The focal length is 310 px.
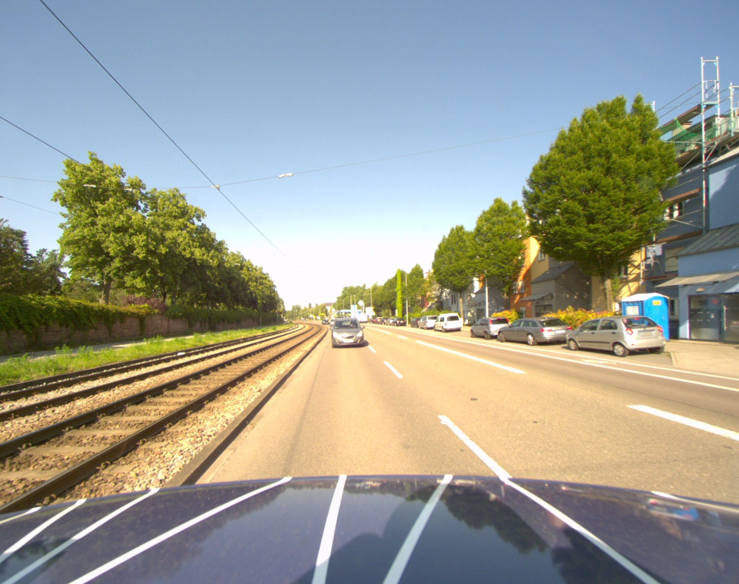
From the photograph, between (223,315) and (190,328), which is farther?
(223,315)

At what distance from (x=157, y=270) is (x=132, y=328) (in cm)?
707

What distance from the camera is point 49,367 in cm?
822

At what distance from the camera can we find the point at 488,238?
2959 centimetres

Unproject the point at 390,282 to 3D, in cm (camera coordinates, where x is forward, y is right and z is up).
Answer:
(7095, 439, 180)

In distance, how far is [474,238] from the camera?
107 feet

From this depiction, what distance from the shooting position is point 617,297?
22.2 m

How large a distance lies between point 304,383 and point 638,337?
12.1 metres

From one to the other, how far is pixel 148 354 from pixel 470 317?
1539 inches

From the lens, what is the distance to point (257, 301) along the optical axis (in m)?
74.1

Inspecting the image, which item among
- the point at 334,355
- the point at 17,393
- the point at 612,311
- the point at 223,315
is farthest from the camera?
the point at 223,315

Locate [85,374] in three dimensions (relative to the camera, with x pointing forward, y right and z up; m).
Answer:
(8.83, -8.88, -2.57)

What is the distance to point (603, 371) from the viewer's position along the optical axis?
9546 millimetres

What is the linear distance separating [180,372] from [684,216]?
83.6 ft

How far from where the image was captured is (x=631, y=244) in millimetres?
17993

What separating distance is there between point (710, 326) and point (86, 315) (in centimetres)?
3093

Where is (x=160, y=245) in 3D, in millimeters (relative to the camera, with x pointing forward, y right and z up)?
(25809, -17983, 3899)

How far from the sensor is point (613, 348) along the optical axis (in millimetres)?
12667

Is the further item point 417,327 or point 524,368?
point 417,327

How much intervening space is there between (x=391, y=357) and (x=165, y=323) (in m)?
23.1

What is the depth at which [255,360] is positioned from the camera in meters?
13.1

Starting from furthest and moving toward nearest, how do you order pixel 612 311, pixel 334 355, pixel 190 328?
pixel 190 328 → pixel 612 311 → pixel 334 355

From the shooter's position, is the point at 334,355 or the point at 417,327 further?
the point at 417,327
